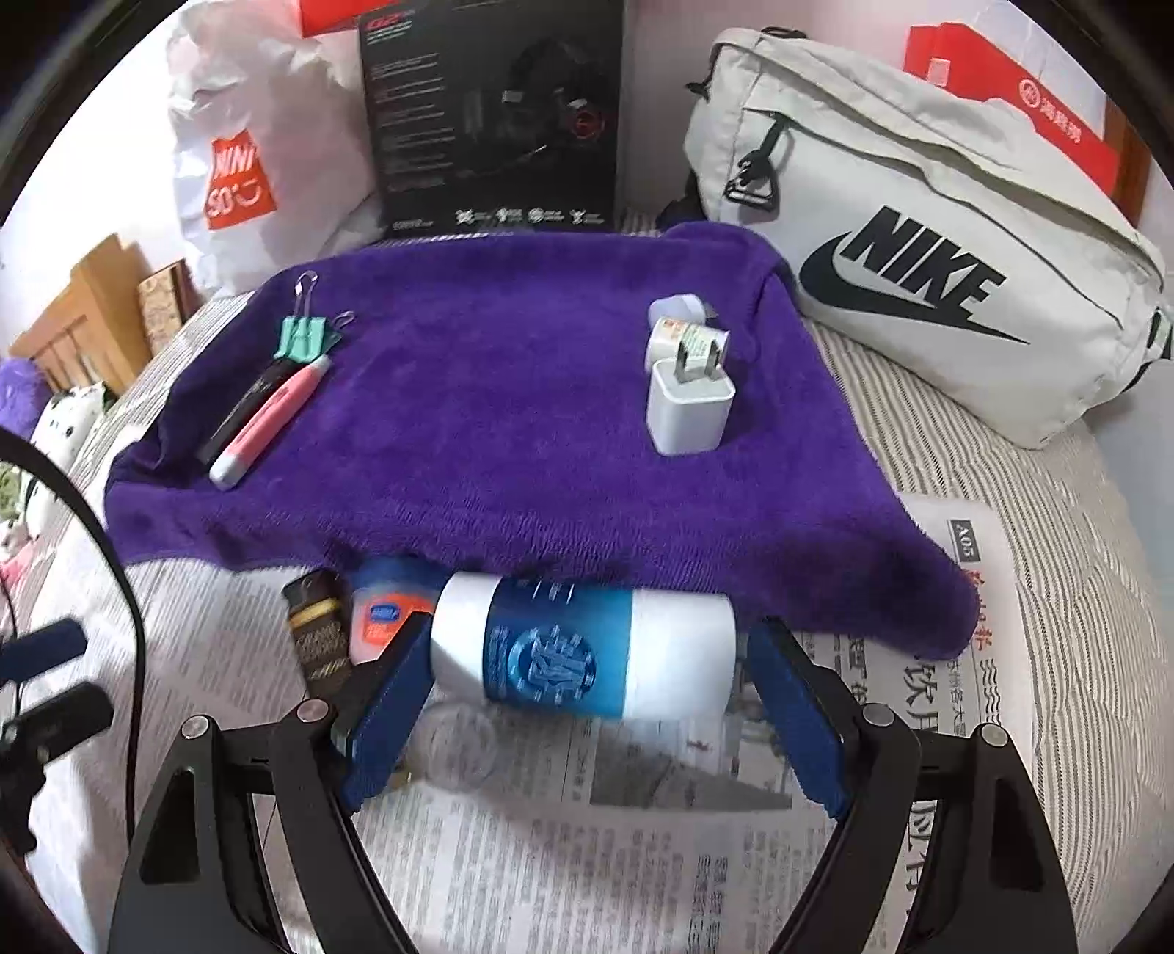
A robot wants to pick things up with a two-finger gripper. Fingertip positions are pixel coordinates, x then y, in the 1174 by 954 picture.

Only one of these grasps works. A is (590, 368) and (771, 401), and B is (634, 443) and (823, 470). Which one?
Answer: A

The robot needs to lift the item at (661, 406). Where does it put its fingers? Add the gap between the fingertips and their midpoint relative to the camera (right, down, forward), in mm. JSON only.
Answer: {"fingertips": [[624, 385], [743, 402]], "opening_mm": 51, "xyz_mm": [37, -44, 182]}

